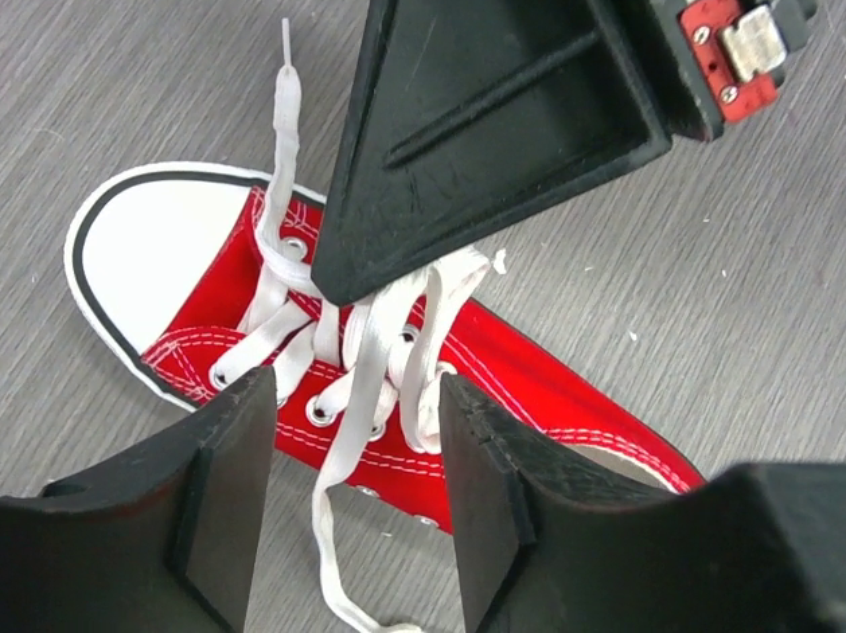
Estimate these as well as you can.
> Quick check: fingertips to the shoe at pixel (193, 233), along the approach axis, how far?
58mm
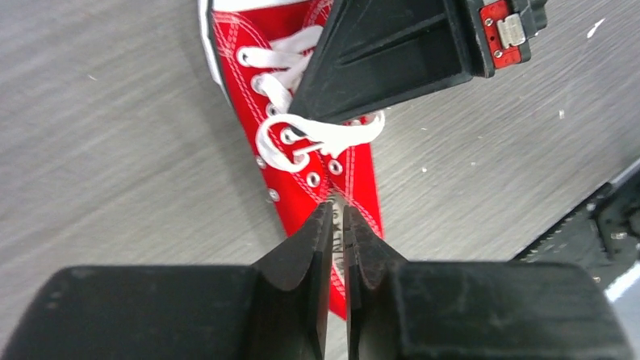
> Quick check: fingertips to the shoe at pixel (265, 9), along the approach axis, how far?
104mm
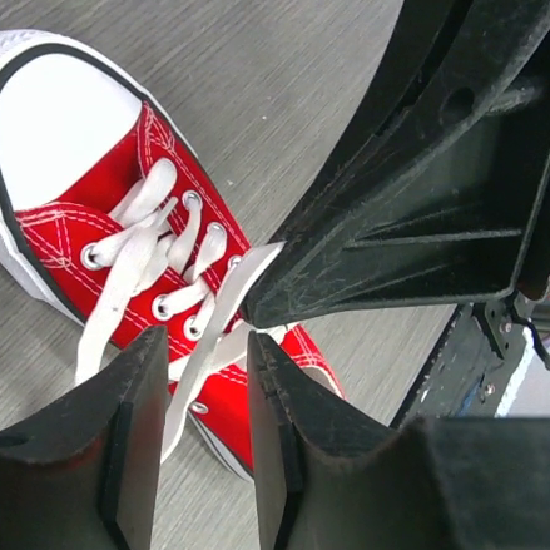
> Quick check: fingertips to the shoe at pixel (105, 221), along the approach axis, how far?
53mm
